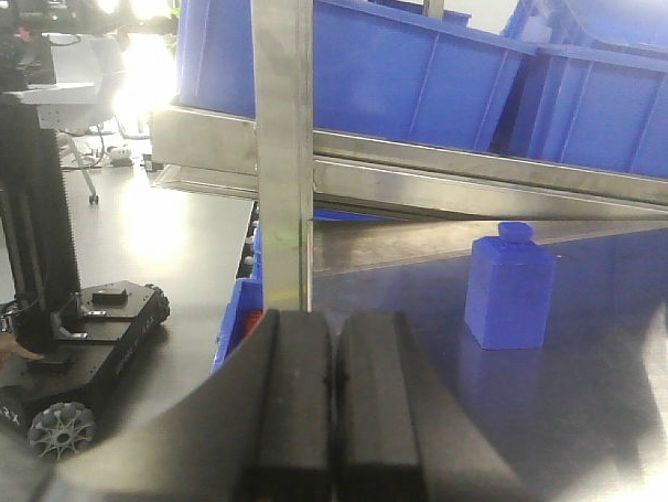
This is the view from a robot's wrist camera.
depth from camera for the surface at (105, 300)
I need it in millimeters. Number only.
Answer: 1766
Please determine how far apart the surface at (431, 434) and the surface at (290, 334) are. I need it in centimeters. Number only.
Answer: 4
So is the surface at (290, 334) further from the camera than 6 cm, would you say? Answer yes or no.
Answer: yes
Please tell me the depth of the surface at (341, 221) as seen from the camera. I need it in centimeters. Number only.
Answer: 65
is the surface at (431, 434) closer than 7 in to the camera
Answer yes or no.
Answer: yes
